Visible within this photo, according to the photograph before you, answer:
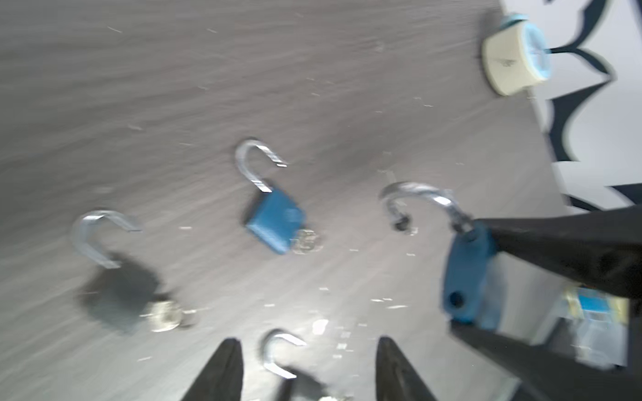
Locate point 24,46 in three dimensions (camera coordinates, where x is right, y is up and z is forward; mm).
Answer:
(-175, 85, 167)

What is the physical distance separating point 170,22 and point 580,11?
61.7 cm

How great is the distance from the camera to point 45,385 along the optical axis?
0.164 m

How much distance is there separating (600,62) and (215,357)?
680 mm

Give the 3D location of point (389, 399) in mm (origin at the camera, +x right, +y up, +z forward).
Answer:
(17, -46, 81)

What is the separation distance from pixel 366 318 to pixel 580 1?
0.578 metres

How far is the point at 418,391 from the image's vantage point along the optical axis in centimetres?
7.4

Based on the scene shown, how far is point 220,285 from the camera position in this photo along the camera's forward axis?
0.221m

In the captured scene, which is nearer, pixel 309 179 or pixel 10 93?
pixel 10 93

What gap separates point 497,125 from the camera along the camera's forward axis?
0.458 metres

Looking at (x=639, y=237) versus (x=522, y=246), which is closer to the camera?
(x=639, y=237)

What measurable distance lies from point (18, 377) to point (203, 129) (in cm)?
16.6

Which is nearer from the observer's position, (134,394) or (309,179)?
(134,394)

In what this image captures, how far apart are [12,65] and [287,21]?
0.657 ft

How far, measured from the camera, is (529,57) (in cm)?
41.4

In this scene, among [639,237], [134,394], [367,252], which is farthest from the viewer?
[367,252]

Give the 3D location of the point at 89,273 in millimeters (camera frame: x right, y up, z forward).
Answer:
(-137, -40, 178)

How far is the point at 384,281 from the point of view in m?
0.306

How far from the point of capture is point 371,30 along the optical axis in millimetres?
332

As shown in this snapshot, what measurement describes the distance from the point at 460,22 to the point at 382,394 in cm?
48.0

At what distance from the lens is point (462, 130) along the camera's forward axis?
0.407 m

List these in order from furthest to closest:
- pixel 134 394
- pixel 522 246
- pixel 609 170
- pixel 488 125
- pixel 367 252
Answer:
pixel 609 170 > pixel 488 125 > pixel 367 252 > pixel 134 394 > pixel 522 246

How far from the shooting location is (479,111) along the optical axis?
0.435 meters
